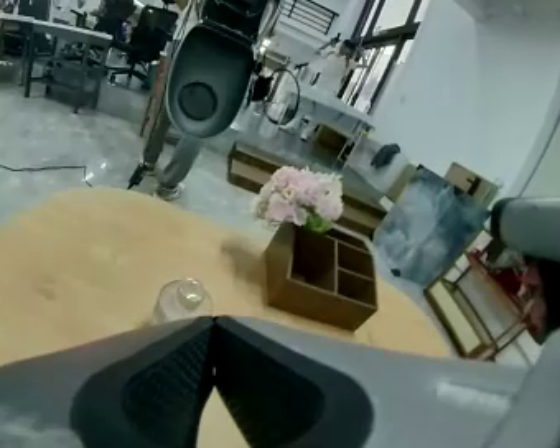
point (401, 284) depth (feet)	6.0
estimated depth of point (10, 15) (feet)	3.0
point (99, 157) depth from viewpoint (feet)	4.2
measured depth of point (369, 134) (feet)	11.5
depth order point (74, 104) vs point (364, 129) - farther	point (364, 129)
